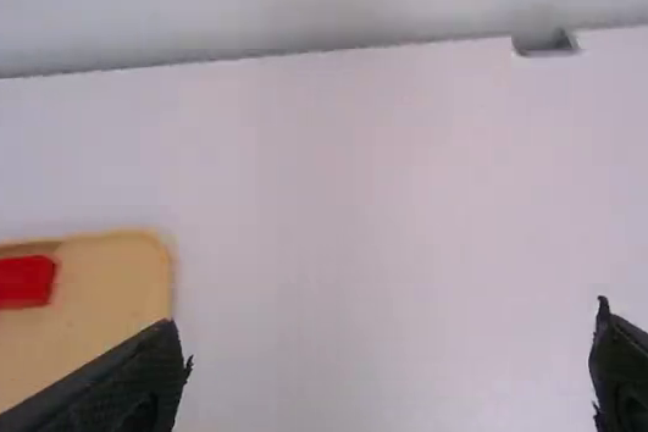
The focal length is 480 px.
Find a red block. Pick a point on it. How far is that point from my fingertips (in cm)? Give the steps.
Where the fingertips would meet: at (387, 343), depth: about 9.5 cm
Red block: at (17, 282), depth: about 32.2 cm
Forward = object depth - fingertip depth = 32.2 - 9.5 = 22.7 cm
Right of the fingertips: about -25.2 cm
Down from the fingertips: about 4.2 cm
Straight-line distance = sqrt(forward^2 + right^2 + down^2) = sqrt(22.7^2 + (-25.2)^2 + 4.2^2) = 34.2 cm
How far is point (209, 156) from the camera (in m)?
0.405
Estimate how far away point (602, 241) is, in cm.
37.4
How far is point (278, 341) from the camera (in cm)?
32.9
